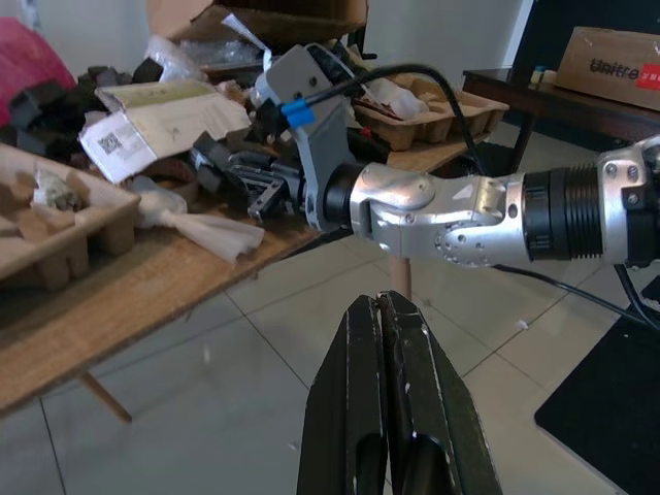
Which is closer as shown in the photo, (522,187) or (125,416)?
(522,187)

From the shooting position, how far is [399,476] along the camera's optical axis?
2.60 inches

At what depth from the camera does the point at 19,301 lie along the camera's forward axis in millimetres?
288

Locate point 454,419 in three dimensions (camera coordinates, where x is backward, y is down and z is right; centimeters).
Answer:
(-6.8, 2.9, 1.9)

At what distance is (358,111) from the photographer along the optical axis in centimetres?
66.3

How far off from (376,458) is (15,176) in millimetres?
459

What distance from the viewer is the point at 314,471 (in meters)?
0.064

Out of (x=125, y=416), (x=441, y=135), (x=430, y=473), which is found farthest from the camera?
(x=125, y=416)

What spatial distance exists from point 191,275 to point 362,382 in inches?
11.76

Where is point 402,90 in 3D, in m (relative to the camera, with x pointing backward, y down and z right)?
(-0.676, -0.248, 0.102)

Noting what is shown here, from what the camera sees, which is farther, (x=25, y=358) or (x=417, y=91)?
(x=417, y=91)

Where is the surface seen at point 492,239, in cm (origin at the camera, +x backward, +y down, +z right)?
(-27.4, -0.2, 10.0)

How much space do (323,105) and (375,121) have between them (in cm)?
37.8

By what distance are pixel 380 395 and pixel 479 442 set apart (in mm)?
17

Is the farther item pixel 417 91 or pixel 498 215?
pixel 417 91

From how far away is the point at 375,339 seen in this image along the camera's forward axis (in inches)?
3.31

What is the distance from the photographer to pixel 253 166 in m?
0.366

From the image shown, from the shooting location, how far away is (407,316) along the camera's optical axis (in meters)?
0.089

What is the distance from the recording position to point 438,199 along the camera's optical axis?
0.290 m

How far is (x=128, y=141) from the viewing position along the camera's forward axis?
0.372m

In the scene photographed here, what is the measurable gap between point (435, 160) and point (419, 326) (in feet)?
1.975

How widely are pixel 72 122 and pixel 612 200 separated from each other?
48.6cm

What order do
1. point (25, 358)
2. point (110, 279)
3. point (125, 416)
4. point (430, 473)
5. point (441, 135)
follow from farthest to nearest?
point (125, 416), point (441, 135), point (110, 279), point (25, 358), point (430, 473)
